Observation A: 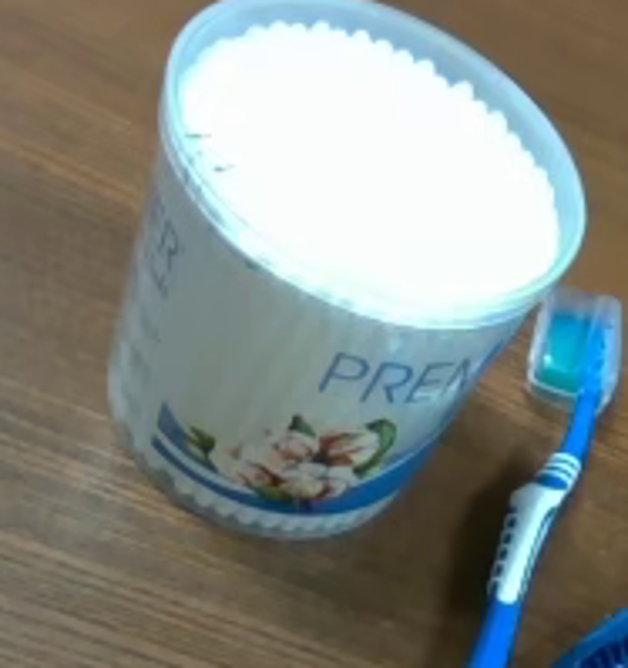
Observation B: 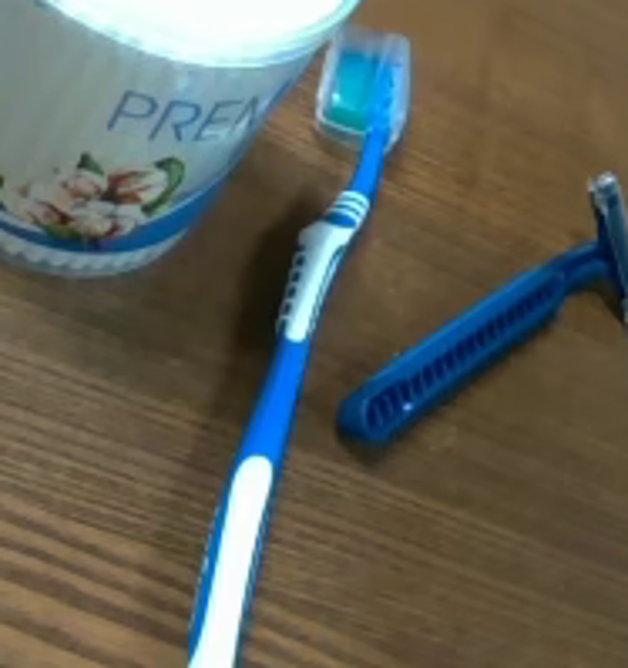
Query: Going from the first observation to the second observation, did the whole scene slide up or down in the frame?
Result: up
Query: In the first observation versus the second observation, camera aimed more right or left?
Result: left
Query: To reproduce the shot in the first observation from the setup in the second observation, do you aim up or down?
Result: up
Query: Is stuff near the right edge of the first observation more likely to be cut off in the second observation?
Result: no
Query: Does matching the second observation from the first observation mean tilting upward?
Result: no
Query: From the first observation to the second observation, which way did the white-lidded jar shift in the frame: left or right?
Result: left
